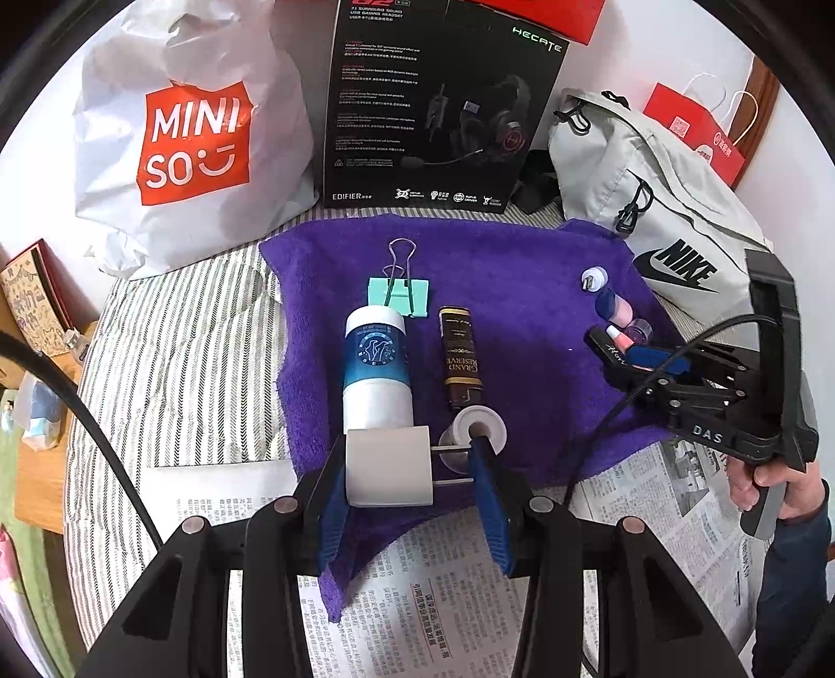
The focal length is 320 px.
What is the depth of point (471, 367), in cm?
19.8
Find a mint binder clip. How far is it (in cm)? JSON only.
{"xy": [398, 295], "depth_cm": 21.7}
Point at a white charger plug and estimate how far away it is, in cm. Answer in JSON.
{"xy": [388, 467], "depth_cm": 10.0}
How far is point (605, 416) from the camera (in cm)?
20.6
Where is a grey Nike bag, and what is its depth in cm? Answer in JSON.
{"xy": [663, 209], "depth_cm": 24.3}
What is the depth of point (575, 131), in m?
0.268
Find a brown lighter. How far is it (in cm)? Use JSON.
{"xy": [460, 360], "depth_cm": 20.0}
